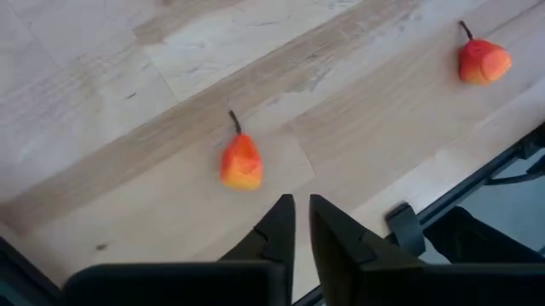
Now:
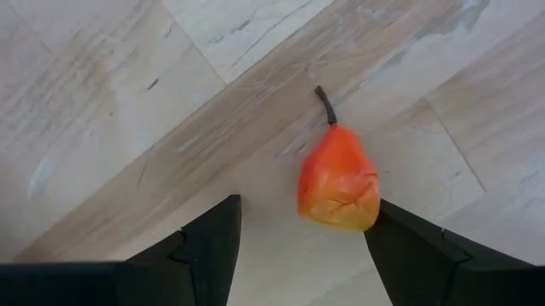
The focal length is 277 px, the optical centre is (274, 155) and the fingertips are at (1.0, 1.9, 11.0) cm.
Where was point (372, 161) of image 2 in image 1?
[259, 154]
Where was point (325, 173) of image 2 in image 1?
[234, 157]
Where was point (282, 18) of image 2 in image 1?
[216, 70]
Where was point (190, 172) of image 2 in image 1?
[148, 154]
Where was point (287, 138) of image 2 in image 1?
[212, 137]
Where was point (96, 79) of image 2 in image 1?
[90, 87]
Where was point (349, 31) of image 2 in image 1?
[251, 82]
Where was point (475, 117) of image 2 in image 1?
[313, 135]
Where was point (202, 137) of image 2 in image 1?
[159, 132]
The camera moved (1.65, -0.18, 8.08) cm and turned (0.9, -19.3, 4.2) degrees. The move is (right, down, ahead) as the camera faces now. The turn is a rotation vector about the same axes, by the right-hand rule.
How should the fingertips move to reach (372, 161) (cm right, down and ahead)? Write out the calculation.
Same point in image 1: (259, 154)
Lens distortion: small
With the camera's turn undone = (259, 154) rotated by (-0.9, 19.3, -4.2) degrees = (355, 156)
Shift in x = 355 - 372 = -17 px
Pixels from centre = 355 - 274 = 81 px
Depth = (focal length · move right - pixels from centre · move ahead) / shift = (277 · 1.65 - 81 · 8.08) / (-17) = (457.05 - 654.48) / (-17) = -197.43 / (-17) = 11.6 cm
Right of the camera = (x - centre x) · depth / focal length = (372 - 274) · 11.6 / 277 = 4.1 cm
Down from the camera = (y - centre y) · depth / focal length = (161 - 155) · 11.6 / 277 = 0.3 cm
Offset = (right, down, depth) - fingertips = (4.1, 0.3, 11.6) - (1.0, 1.9, 11.0) = (3.1, -1.6, 0.6) cm
Between the fingers? maybe
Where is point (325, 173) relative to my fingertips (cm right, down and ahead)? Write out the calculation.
Same point in image 1: (234, 157)
Lens distortion: small
With the camera's turn undone = (234, 157) rotated by (-0.9, 19.3, -4.2) degrees = (329, 161)
Shift in y = 161 - 173 = -12 px
Pixels from centre = 161 - 155 = 6 px
Depth = (focal length · move down - pixels from centre · move ahead) / shift = (277 · (-0.18) - 6 · 8.08) / (-12) = (-49.86 - 48.48) / (-12) = -98.34 / (-12) = 8.2 cm
Right of the camera = (x - centre x) · depth / focal length = (325 - 274) · 8.2 / 277 = 1.5 cm
Down from the camera = (y - centre y) · depth / focal length = (173 - 155) · 8.2 / 277 = 0.5 cm
Offset = (right, down, depth) - fingertips = (1.5, 0.5, 8.2) - (1.0, 1.9, 11.0) = (0.5, -1.4, -2.8) cm
Between the fingers? no
